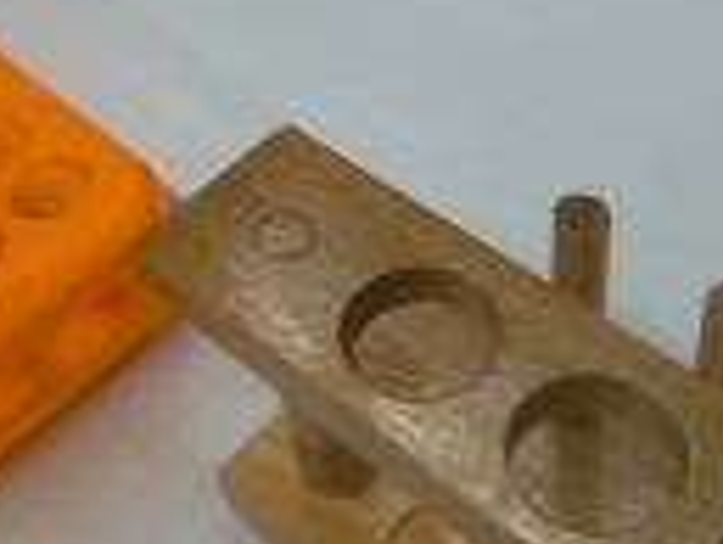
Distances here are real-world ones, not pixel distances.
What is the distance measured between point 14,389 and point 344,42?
0.143 meters

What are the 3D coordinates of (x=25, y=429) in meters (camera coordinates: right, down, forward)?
(-0.069, 0.032, 0.254)

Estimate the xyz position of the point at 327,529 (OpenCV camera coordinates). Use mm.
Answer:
(-6, 47, 233)

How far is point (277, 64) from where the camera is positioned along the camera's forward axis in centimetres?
33.9

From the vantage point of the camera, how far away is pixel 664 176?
29.7 cm

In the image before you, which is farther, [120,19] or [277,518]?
[120,19]

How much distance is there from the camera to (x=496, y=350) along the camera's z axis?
18.0 centimetres

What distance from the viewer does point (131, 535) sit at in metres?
0.254

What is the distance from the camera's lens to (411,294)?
0.183 m

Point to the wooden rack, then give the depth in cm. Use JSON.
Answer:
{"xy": [619, 501], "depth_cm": 16.3}

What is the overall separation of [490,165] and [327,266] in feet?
0.434

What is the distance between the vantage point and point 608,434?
0.551 ft

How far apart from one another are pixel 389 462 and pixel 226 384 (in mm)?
115

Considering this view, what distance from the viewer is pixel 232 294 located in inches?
7.08

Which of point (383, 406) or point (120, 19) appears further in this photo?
point (120, 19)

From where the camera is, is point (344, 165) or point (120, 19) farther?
point (120, 19)

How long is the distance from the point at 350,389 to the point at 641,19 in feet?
0.660

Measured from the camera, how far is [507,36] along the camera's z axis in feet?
1.096
